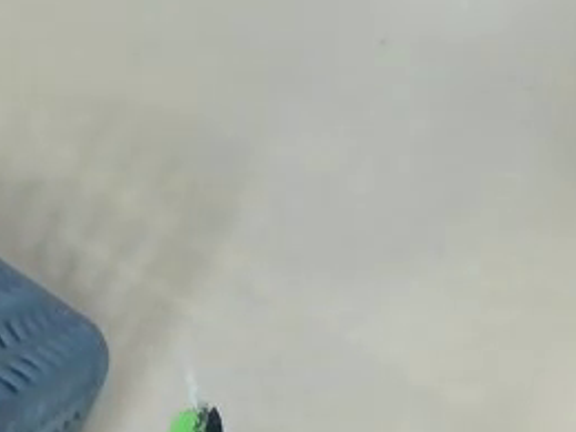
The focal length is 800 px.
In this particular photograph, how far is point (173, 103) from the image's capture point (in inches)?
12.80

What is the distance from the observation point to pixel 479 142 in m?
0.31

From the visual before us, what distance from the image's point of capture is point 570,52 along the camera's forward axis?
0.988ft

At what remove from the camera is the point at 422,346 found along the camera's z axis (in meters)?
0.32

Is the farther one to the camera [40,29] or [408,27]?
[40,29]

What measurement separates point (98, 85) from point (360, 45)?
11.0 cm

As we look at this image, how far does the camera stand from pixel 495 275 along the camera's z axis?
1.023ft

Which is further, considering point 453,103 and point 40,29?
point 40,29

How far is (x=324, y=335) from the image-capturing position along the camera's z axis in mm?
323

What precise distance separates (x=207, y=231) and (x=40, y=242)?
2.95 inches

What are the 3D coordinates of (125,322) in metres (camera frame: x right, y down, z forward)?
(-0.069, 0.045, 0.334)

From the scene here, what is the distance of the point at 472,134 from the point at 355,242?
63 millimetres

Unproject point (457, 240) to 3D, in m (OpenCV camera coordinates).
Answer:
(0.067, 0.010, 0.313)

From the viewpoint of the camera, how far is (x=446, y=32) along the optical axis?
12.10 inches

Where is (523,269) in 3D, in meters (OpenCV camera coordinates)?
(0.094, 0.021, 0.310)

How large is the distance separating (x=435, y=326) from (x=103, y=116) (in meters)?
0.16

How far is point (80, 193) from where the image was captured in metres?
0.33

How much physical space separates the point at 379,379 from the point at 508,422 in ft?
0.18

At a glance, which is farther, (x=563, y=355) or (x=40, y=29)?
(x=40, y=29)

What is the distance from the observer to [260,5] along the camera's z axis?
317 millimetres
